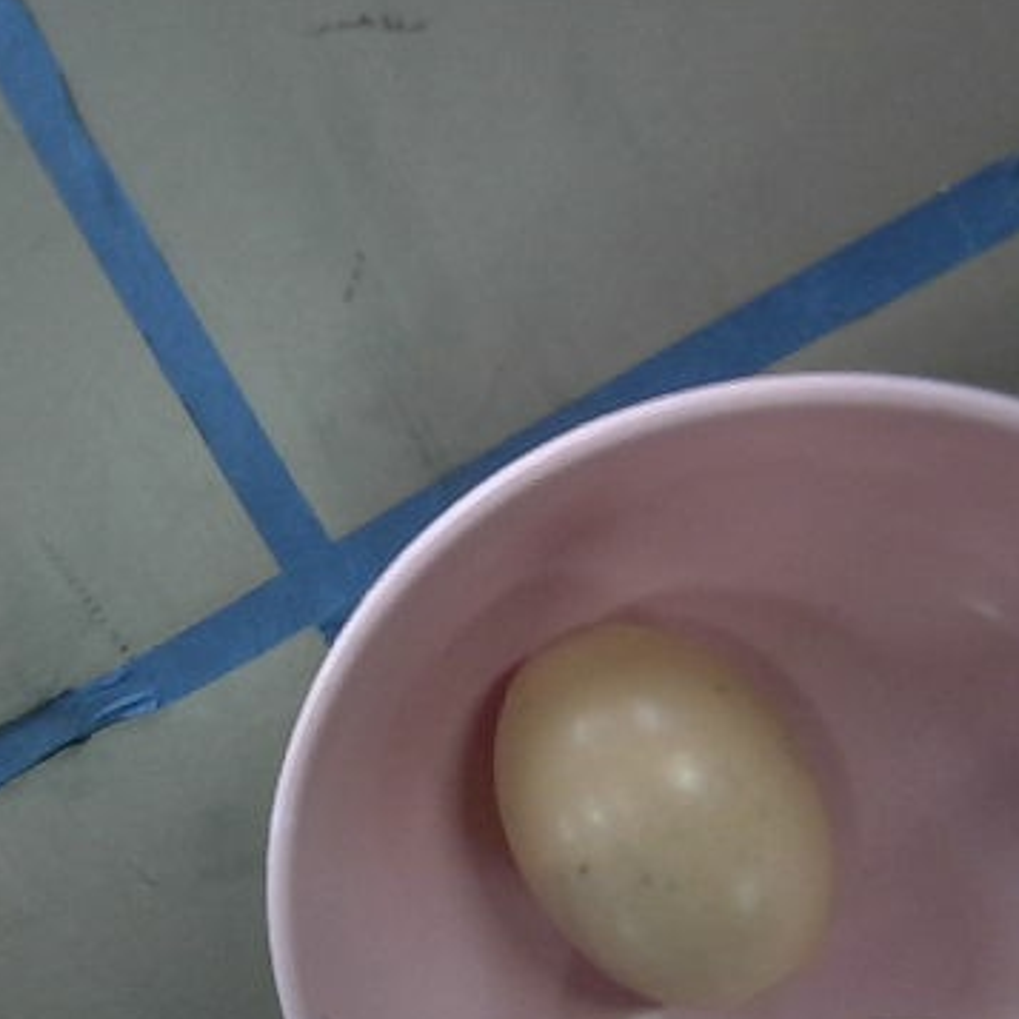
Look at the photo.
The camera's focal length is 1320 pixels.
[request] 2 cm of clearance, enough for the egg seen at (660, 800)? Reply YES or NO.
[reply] NO
